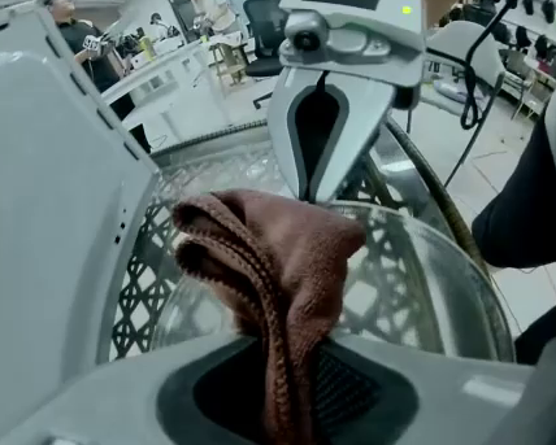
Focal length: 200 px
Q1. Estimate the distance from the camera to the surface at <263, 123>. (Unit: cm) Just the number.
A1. 28.8

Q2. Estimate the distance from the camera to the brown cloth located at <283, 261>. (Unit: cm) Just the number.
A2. 9.4

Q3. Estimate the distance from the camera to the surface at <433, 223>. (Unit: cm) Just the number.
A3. 14.5

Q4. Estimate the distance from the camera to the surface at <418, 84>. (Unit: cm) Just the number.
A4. 10.0

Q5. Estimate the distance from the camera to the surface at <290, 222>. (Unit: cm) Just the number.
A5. 10.3

